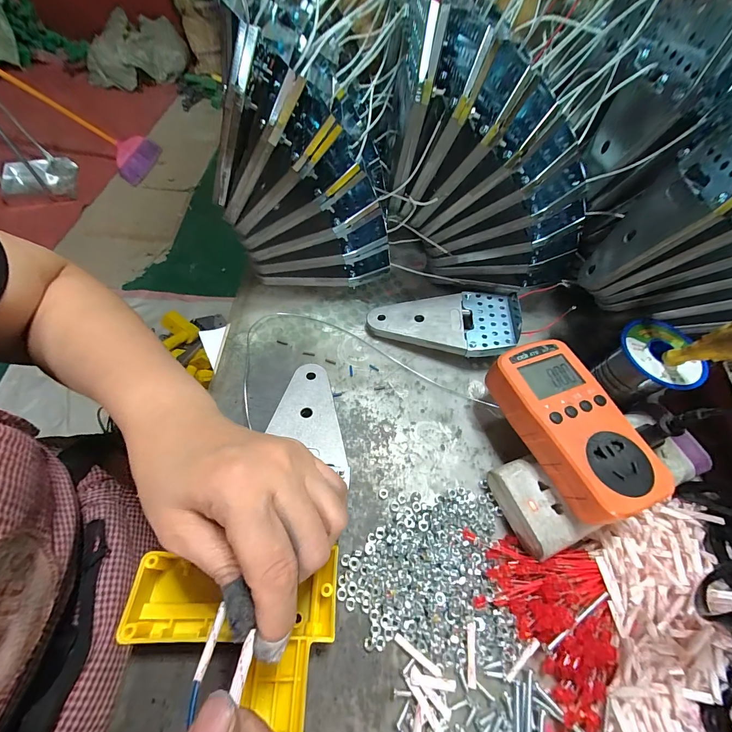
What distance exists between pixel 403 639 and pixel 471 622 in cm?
4.4

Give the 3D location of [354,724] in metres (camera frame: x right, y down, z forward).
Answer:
(-0.006, 0.204, 0.187)

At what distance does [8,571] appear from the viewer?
191 mm

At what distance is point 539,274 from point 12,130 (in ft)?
7.489

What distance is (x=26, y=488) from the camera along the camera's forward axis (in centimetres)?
20.7

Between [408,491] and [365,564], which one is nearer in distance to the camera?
[365,564]

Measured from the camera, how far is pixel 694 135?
225 millimetres

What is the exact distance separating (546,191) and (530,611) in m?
0.308

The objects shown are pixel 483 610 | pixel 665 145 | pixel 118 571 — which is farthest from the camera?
pixel 118 571

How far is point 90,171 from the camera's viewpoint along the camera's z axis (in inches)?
62.46

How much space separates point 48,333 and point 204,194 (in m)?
1.573

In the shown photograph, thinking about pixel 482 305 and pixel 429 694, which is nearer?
pixel 429 694

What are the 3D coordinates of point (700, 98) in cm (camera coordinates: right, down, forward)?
(21.7, -17.4, 21.4)

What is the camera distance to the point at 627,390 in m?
0.288

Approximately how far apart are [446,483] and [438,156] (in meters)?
0.253

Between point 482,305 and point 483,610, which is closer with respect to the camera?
point 483,610

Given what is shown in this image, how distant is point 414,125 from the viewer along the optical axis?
0.234 metres

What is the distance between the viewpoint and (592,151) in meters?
0.279

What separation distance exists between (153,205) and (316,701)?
74.86 inches

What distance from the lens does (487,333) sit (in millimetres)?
306

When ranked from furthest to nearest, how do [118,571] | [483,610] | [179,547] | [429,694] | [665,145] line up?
1. [118,571]
2. [665,145]
3. [483,610]
4. [429,694]
5. [179,547]

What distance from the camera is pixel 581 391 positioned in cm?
24.0

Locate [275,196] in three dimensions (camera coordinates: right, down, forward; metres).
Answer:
(-0.073, -0.138, 0.269)
